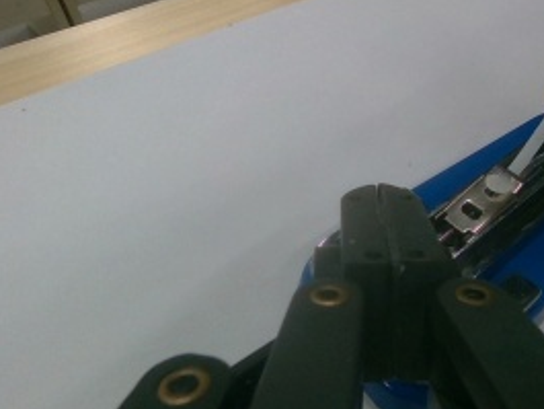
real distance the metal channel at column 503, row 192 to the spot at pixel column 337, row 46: 14.1 cm.
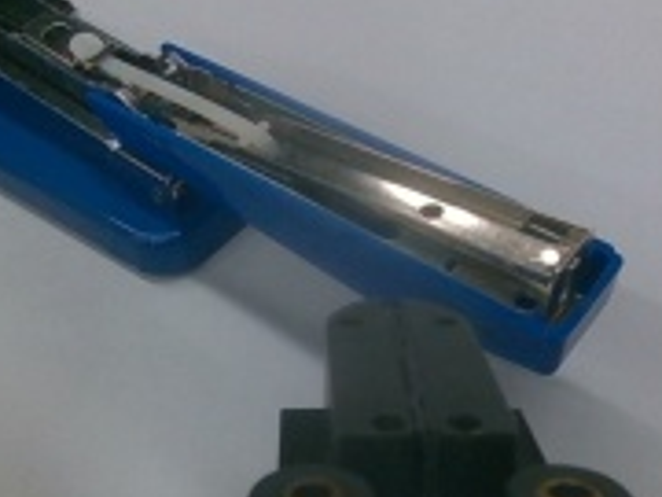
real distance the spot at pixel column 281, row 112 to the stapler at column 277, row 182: 2.0 cm.
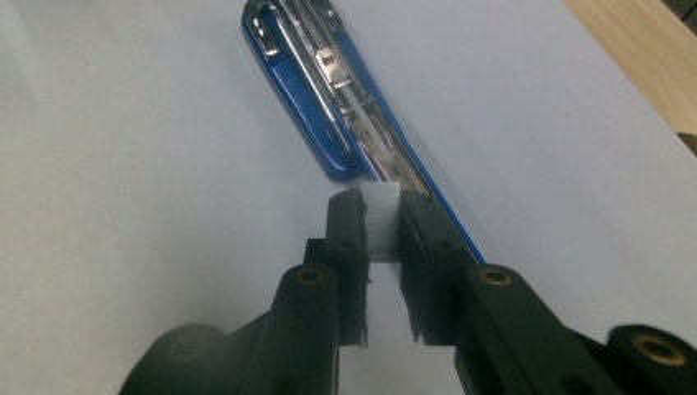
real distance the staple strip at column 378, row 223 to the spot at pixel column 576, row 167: 17.4 cm.
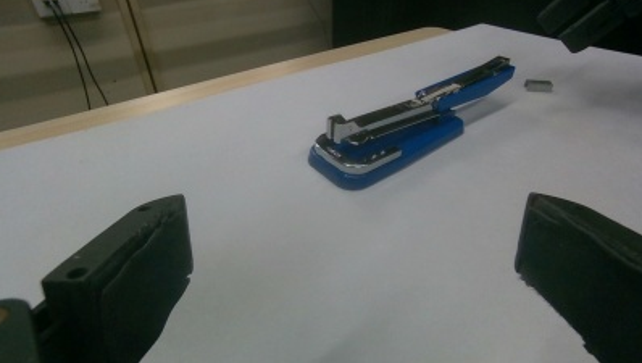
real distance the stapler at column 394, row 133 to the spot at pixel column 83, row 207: 22.2 cm.
